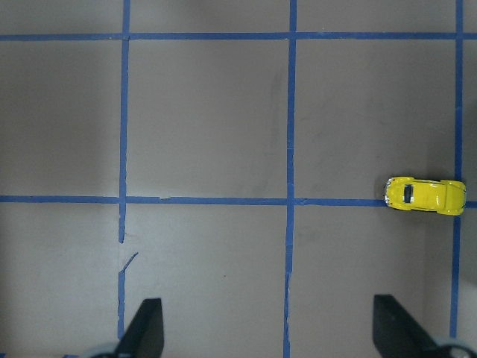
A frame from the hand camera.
**Looking at this photo, what's the depth of the car?
A. 1.504 meters
B. 0.473 meters
C. 0.843 meters**
B

**Checking alignment with the car: does the arm go left or right?
A. left
B. right**
B

